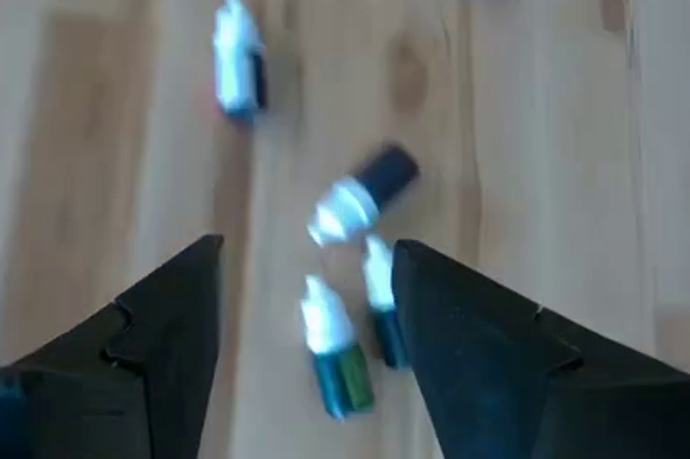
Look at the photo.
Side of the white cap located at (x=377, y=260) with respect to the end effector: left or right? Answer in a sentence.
I'm going with right.
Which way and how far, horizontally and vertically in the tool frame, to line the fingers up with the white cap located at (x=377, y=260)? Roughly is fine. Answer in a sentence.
The gripper should go 3 centimeters right and 5 centimeters down.
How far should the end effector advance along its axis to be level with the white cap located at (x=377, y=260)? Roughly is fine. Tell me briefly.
Still 9 centimeters.
